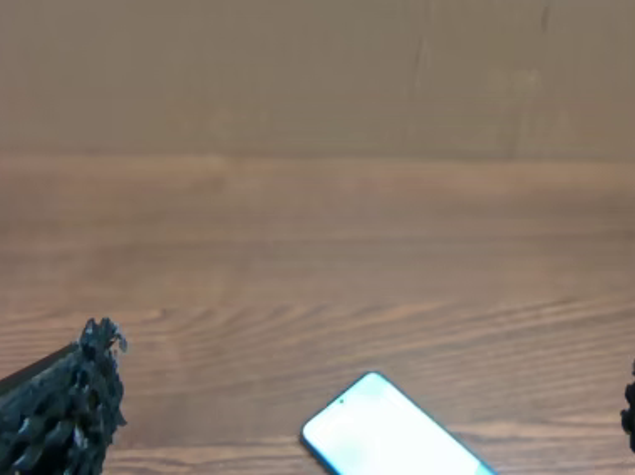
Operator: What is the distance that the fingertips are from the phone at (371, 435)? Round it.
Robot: Around 31 cm
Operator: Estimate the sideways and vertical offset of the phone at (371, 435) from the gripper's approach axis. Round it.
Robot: Left 1 cm and down 25 cm
